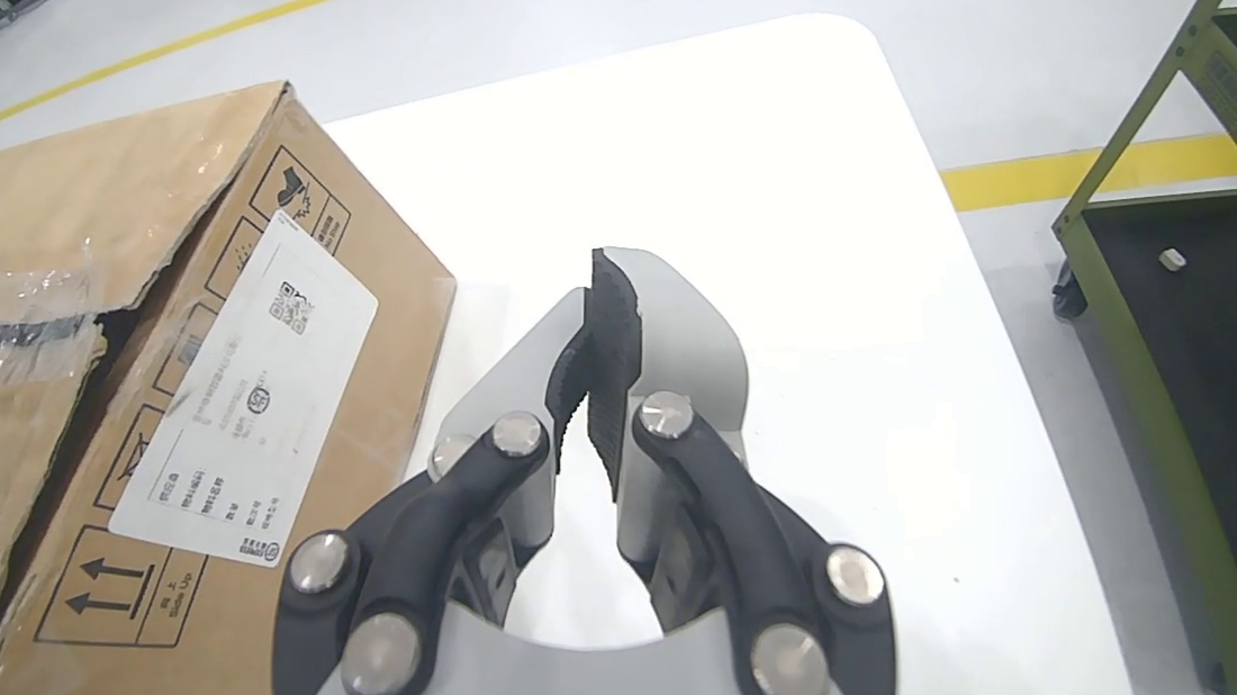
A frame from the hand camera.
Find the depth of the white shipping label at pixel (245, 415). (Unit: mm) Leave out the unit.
212

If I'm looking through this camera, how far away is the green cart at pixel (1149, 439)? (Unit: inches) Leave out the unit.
23.7

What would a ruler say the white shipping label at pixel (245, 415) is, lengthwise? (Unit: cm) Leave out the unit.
13.1

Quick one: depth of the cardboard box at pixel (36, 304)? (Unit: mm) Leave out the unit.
194

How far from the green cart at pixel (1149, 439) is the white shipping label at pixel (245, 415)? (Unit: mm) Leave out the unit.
917

